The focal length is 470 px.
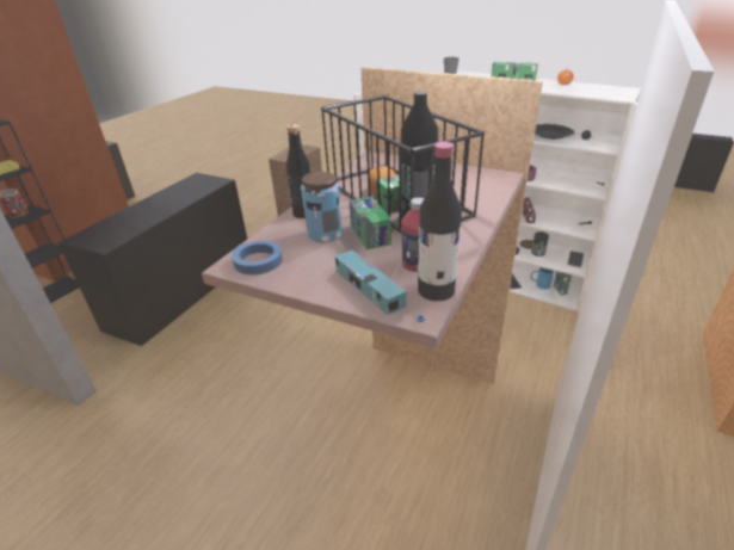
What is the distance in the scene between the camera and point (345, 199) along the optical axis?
1328mm

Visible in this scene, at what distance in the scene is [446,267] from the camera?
2.909ft

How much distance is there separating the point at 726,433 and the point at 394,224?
5.066 feet

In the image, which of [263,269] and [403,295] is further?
[263,269]

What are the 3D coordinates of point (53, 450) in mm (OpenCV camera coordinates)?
(-1150, 643, 1805)

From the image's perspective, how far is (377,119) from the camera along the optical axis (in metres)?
1.57

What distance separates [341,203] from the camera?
1.31 metres

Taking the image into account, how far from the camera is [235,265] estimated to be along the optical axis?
1.04 metres

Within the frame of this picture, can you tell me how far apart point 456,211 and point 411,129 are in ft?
1.04

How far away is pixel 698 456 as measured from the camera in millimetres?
1631

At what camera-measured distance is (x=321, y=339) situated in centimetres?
224.0

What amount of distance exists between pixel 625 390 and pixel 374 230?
144.5 cm

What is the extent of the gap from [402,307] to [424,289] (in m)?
0.06

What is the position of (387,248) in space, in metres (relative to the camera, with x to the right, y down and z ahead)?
(0.049, -0.062, 1.102)

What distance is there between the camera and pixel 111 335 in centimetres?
233.1
